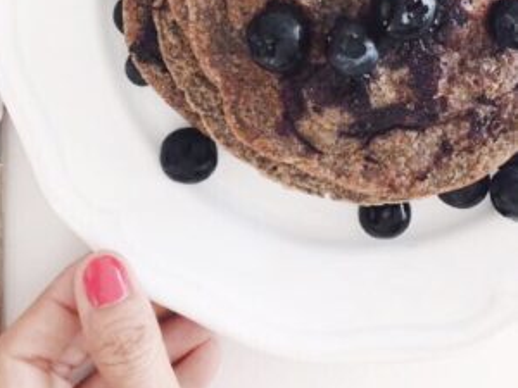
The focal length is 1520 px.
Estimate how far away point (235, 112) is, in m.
0.383
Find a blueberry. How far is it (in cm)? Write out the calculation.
Location: (278, 38)
Endpoints: (275, 71), (280, 4)
Span in pixels = sqrt((280 - 275)**2 + (71 - 4)**2) = 67 px
Physical span ~ 1.6 cm
Distance from the camera = focal length * physical span / span in pixels = 1520 * 1.6 / 67 = 36.3 cm
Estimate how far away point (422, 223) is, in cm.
42.6
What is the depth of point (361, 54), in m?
0.354
